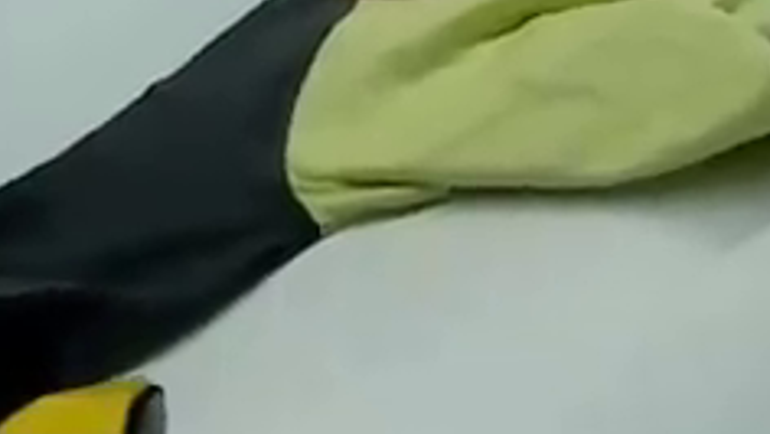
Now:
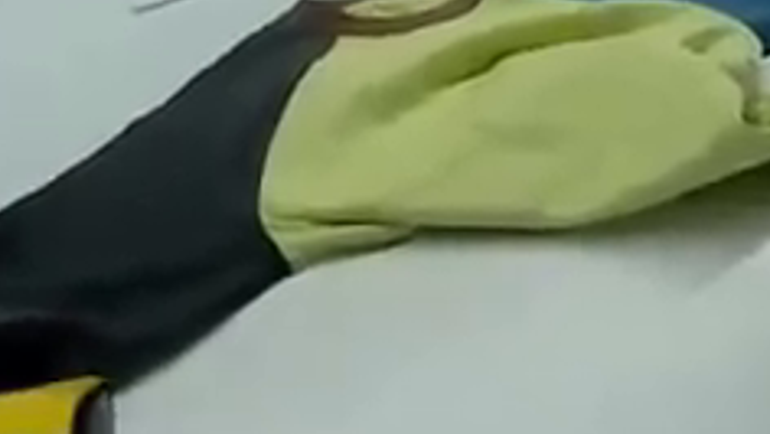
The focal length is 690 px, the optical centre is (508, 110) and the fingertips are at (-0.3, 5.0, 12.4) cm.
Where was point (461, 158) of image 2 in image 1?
[495, 116]
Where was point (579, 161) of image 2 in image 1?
[615, 119]
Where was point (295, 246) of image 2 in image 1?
[324, 209]
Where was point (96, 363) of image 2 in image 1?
[125, 339]
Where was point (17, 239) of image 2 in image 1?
[37, 208]
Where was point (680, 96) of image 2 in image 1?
[715, 55]
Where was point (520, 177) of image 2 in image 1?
[555, 134]
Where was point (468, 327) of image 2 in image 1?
[504, 289]
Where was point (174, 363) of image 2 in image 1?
[201, 332]
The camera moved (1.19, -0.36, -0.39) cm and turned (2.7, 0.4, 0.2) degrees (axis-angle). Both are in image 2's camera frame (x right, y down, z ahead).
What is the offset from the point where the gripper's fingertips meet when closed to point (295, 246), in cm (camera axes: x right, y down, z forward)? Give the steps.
Match in image 1: (324, 209)
Lens distortion: too large to triangulate
Depth ≈ 27.4 cm
Right of the camera ≈ -8.9 cm
Down from the camera ≈ 5.7 cm
Offset = (right, down, depth) - fingertips = (-8.9, 5.7, 27.4) - (-0.3, 5.0, 12.4) = (-8.6, 0.7, 15.0) cm
Is that point where the fingertips would close? no
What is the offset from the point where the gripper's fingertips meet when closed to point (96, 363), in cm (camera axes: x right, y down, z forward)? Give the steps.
Match in image 1: (125, 339)
Lens distortion: too large to triangulate
Depth ≈ 21.3 cm
Right of the camera ≈ -15.5 cm
Down from the camera ≈ 9.6 cm
Offset = (right, down, depth) - fingertips = (-15.5, 9.6, 21.3) - (-0.3, 5.0, 12.4) = (-15.2, 4.6, 8.9) cm
Is that point where the fingertips would close? no
